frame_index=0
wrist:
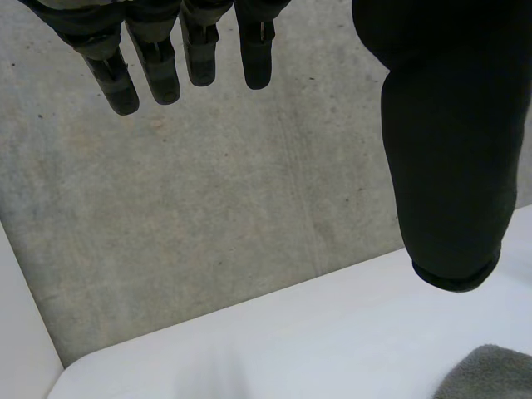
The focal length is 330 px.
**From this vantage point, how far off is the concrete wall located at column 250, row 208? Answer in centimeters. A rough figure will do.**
69 centimeters

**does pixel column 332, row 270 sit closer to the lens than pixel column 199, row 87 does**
no

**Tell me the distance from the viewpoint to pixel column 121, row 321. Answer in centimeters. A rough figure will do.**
67 centimeters

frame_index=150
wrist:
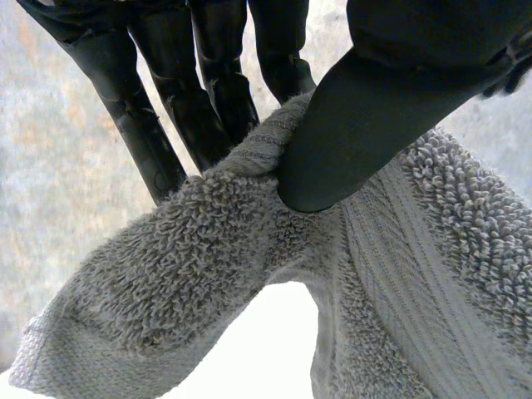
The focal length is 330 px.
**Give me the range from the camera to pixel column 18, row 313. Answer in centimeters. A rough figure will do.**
61 centimeters

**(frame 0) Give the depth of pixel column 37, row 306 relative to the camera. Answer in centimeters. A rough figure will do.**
63 centimeters

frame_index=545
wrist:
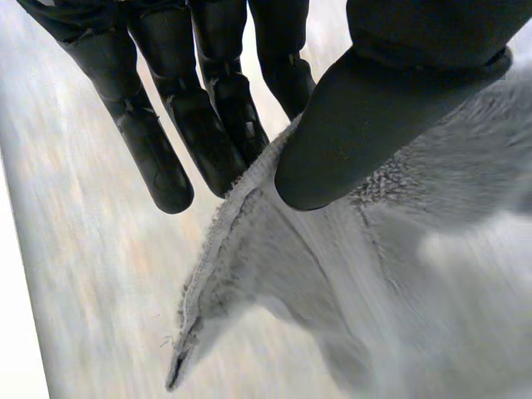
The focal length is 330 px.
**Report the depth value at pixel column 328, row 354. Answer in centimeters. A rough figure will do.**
53 centimeters

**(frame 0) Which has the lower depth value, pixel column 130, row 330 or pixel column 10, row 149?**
pixel column 10, row 149

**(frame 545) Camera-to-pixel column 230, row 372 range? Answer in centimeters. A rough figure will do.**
52 centimeters

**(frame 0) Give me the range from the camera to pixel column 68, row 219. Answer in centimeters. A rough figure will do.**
62 centimeters

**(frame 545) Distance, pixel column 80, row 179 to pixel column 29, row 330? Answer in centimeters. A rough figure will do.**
25 centimeters

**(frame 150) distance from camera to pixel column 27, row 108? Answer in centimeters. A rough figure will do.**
60 centimeters

